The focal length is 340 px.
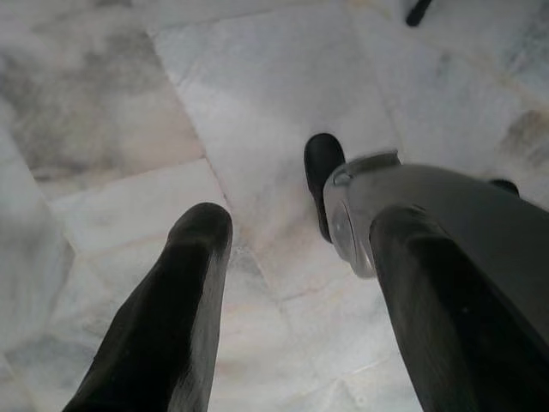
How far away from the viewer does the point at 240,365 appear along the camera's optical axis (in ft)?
2.158

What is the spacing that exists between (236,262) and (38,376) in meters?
0.464

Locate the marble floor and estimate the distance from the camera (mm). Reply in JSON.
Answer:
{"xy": [258, 103], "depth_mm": 574}

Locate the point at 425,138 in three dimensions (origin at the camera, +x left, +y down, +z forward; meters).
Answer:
(-0.252, -0.121, 0.586)

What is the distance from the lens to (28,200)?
61.8 cm

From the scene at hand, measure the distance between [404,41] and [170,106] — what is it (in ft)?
1.301

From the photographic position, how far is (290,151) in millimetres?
590

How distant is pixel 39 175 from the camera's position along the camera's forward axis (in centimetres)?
60.8

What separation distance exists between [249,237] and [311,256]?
0.116 m

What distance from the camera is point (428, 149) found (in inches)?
23.18

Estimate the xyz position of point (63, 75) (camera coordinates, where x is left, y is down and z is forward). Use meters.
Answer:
(0.357, -0.225, 0.576)

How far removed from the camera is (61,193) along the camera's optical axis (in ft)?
2.006

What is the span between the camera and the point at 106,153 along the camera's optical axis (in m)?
0.594

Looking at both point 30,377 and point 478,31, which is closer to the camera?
point 478,31

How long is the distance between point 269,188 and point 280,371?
0.349m

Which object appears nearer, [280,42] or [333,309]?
[280,42]

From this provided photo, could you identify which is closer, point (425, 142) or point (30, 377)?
point (425, 142)

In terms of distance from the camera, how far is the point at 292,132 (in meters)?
0.584
